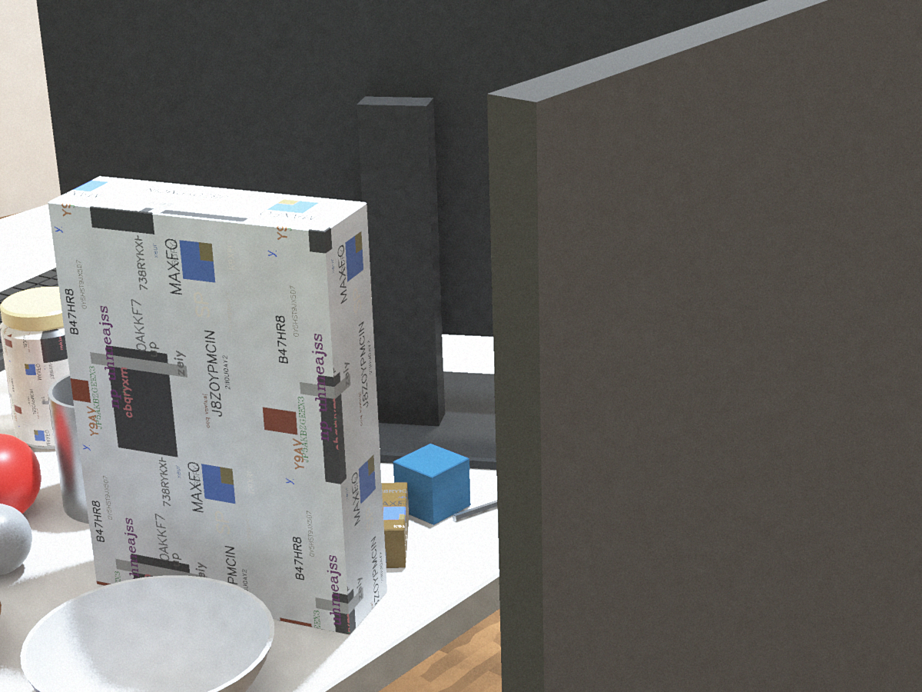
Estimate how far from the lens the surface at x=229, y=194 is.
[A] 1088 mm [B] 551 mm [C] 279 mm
[A]

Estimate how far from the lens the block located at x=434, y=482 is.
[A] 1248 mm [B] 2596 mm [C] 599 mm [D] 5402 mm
[A]

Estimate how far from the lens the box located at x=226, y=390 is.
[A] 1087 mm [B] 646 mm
[A]

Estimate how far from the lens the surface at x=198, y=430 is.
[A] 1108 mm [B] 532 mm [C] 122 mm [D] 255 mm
[A]

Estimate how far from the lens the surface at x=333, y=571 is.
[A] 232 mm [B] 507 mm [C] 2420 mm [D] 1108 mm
[D]

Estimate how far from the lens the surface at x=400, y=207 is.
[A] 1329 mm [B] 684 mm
[A]

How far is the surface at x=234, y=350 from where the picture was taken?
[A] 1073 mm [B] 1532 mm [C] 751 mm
[A]

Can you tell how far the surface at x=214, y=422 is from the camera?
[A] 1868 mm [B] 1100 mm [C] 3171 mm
[B]

